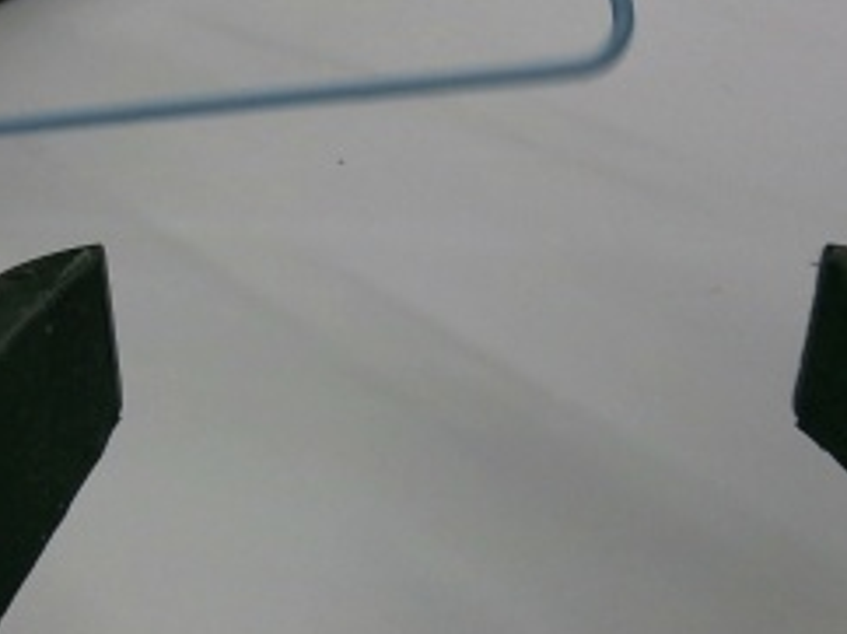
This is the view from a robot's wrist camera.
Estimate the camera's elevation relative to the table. 198 millimeters.
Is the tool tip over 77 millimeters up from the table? Yep.
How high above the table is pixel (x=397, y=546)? 0 millimeters.
